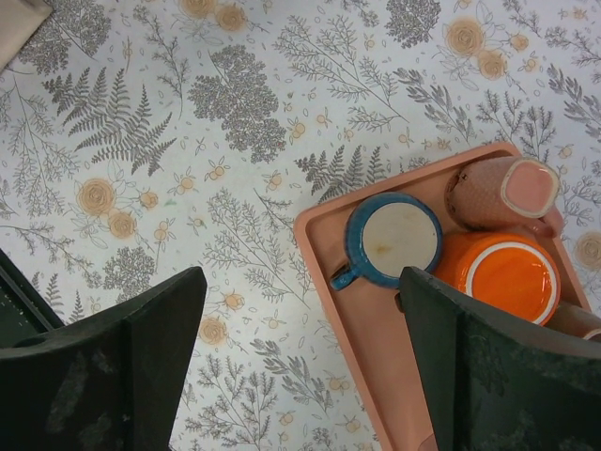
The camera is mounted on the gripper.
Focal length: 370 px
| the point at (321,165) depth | 38.6 centimeters |
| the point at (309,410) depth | 38.0 centimeters |
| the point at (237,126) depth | 38.8 centimeters |
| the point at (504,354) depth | 7.2 centimeters |
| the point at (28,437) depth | 6.1 centimeters |
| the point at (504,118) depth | 38.4 centimeters |
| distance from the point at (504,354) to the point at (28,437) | 8.7 centimeters |
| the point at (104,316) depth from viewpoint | 9.5 centimeters |
